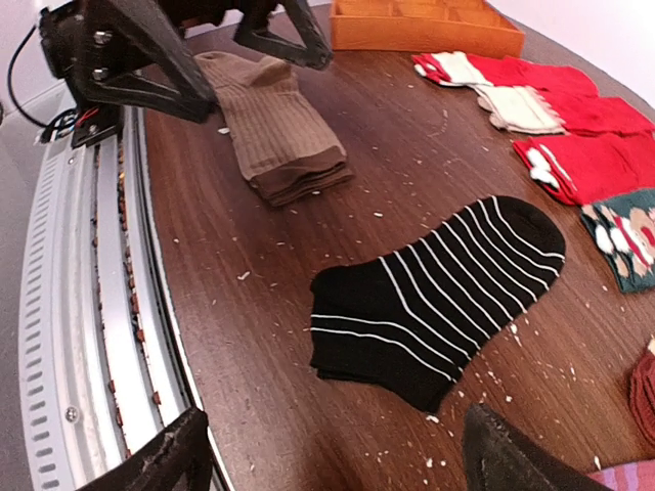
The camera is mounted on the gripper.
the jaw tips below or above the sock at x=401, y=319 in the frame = Below.
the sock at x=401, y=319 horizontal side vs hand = Right.
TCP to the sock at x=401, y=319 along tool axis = 4 inches.
